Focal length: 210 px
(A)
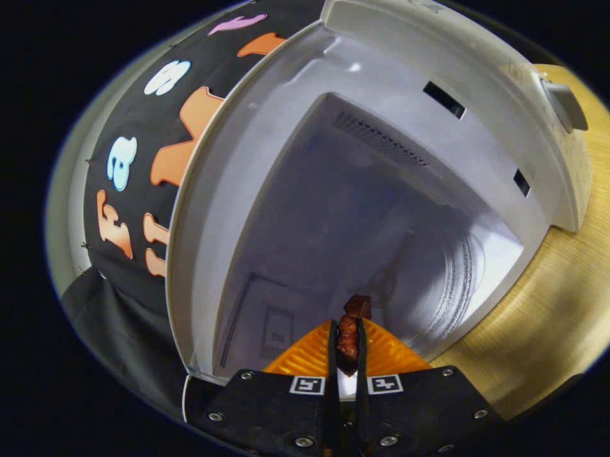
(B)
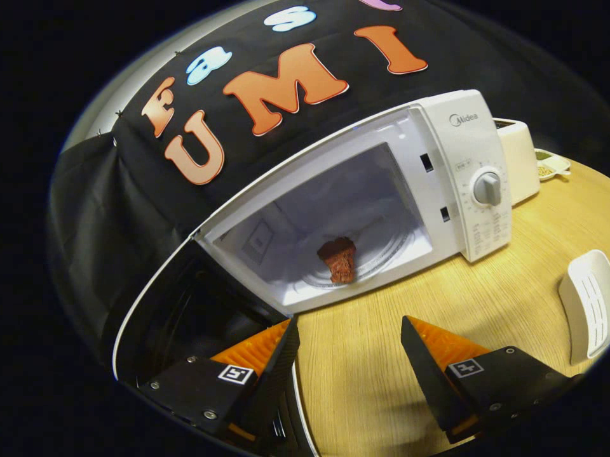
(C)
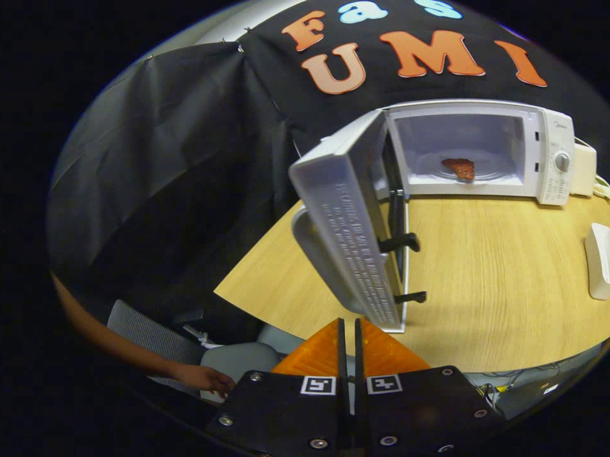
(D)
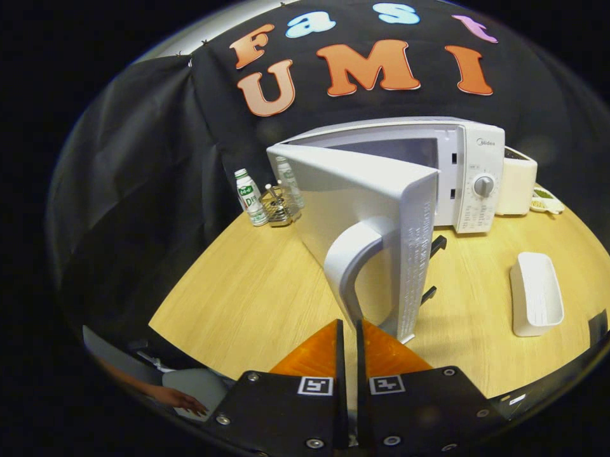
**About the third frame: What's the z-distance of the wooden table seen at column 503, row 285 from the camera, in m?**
Roughly 0.184 meters from the viewpoint.

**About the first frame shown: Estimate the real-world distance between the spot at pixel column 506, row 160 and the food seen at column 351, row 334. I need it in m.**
Roughly 0.150 meters.

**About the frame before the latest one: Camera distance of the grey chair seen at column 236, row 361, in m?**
I'd say 0.523 meters.

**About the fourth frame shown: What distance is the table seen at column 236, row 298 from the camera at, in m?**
The depth is 0.404 meters.

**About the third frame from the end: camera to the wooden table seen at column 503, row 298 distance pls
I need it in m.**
Around 0.149 meters.

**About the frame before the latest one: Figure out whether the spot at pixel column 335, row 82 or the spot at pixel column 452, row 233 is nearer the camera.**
The spot at pixel column 452, row 233.

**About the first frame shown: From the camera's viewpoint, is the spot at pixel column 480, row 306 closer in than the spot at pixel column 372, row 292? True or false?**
True

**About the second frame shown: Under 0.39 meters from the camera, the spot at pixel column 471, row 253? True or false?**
True

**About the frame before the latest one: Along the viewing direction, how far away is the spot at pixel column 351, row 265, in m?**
0.151 meters, roughly.

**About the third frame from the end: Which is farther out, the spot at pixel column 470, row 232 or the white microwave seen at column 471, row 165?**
It would be the spot at pixel column 470, row 232.

